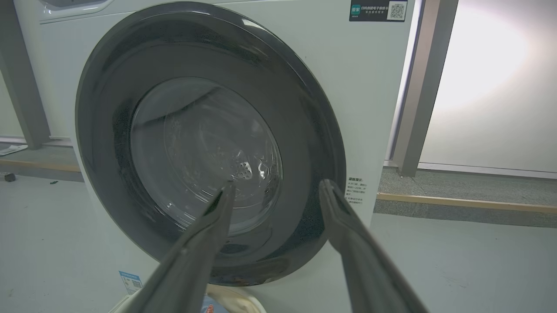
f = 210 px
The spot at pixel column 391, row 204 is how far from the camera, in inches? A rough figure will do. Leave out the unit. 43
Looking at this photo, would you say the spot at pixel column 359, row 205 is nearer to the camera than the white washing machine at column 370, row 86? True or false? false
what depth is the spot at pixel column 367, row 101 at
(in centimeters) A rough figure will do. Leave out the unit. 32
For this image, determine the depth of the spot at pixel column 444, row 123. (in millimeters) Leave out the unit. 1221
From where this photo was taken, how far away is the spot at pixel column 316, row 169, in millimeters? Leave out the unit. 326
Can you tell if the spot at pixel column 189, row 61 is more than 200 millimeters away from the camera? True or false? true
